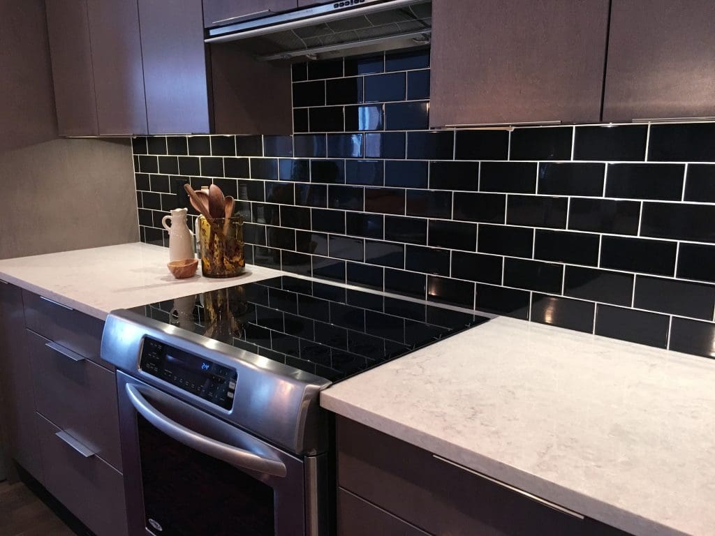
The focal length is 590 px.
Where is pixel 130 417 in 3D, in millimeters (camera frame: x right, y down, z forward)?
(-631, 415, 1634)

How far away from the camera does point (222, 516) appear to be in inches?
54.6

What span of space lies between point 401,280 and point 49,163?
5.41 feet

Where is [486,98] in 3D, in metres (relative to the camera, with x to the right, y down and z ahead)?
(0.26, -0.34, 1.17)

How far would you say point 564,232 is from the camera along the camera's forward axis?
148cm

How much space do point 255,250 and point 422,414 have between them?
1438mm

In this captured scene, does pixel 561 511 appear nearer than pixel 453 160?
Yes

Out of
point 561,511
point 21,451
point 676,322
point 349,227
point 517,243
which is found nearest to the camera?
point 561,511

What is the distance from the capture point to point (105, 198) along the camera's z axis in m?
2.71

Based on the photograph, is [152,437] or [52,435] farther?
[52,435]

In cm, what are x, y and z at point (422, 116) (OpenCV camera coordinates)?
(19, -44, 171)

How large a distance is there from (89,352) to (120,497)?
0.46 m

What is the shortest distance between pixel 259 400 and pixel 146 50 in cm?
137

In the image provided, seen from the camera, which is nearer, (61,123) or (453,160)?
(453,160)

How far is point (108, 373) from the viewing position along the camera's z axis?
173cm

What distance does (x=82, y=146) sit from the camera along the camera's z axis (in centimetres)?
261

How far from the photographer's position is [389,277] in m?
1.90

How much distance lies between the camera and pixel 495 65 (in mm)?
1144

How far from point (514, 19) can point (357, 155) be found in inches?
34.0

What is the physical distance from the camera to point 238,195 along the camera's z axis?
2.35 metres

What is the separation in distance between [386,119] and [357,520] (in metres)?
1.16

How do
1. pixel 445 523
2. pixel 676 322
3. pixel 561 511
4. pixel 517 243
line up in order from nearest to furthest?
pixel 561 511 < pixel 445 523 < pixel 676 322 < pixel 517 243

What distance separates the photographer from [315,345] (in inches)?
54.5
